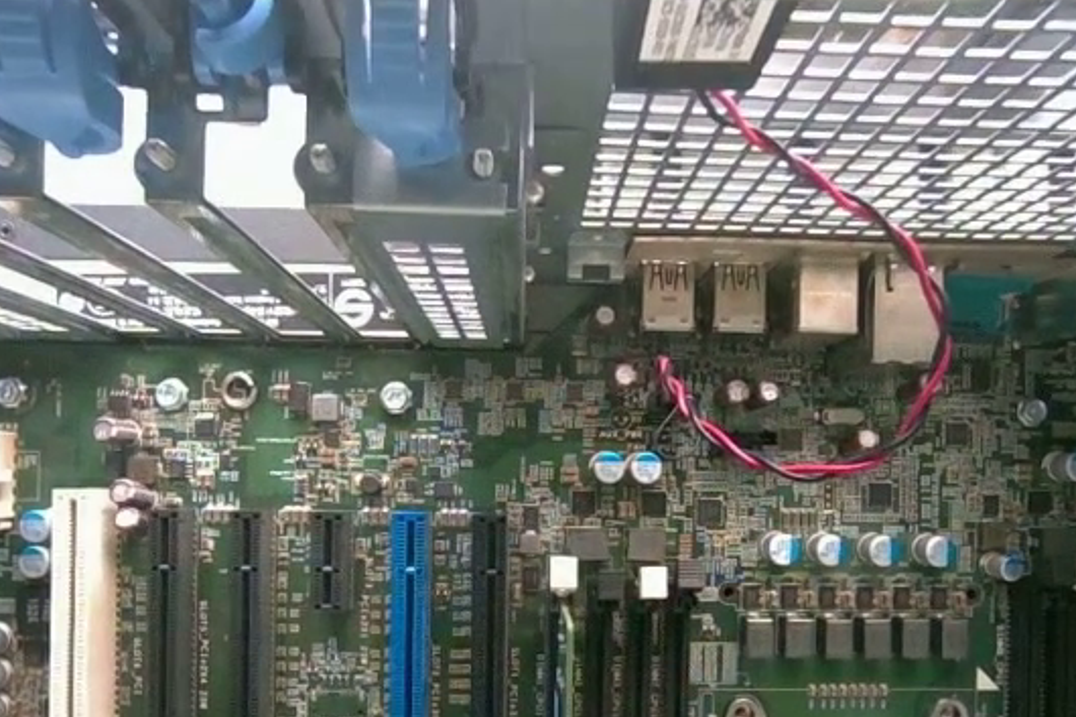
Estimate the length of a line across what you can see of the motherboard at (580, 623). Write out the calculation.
True size ≈ 27.4 cm
Opposite edges: (14, 642), (1049, 608)
Size in the image = √((1049 − 14)² + (642 − 608)²) = 1036 px
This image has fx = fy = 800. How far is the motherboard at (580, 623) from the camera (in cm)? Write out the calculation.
Depth = focal length × true size / size in the image = 800 × 27.4 / 1036 = 21.2 cm
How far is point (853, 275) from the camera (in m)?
0.187
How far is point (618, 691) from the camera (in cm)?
21.1
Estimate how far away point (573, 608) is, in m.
0.210
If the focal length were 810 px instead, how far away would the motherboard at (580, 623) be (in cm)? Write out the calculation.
Depth = focal length × true size / size in the image = 810 × 27.4 / 1036 = 21.4 cm
